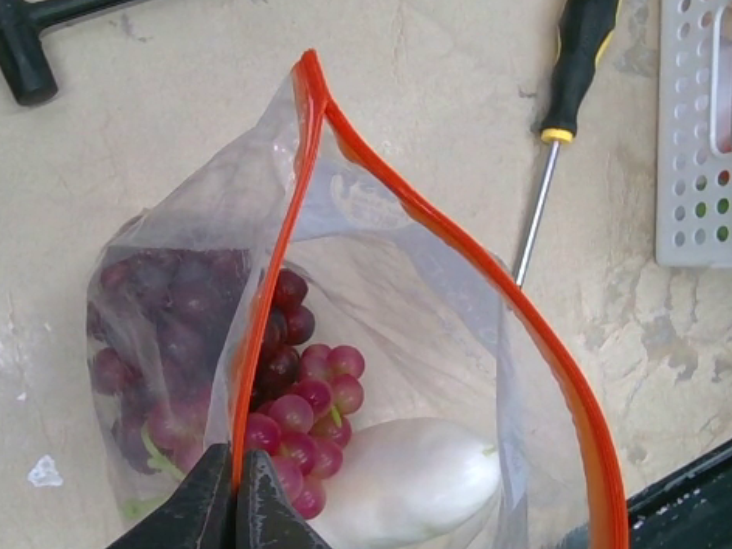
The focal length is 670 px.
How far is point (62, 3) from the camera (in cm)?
31.9
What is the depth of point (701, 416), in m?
0.43
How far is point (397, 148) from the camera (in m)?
0.37
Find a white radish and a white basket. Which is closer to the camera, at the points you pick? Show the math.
White radish: pixel (417, 476), depth ≈ 28.1 cm
White basket: pixel (715, 82), depth ≈ 35.8 cm
Comparison: 28.1 < 35.8
Closer: white radish
